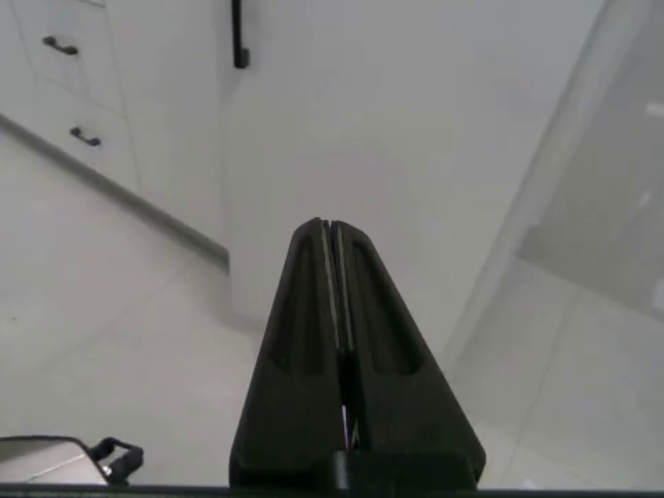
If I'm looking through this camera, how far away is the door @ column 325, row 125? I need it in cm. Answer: 65.2 cm
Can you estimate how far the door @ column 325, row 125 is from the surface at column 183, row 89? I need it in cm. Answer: 30.5 cm
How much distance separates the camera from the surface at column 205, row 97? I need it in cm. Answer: 76.4 cm
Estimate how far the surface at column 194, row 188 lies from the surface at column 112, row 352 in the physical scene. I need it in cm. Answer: 36.9 cm
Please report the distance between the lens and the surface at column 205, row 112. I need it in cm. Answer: 78.2 cm
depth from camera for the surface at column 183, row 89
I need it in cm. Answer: 78.3 cm
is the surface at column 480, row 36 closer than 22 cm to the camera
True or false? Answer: false
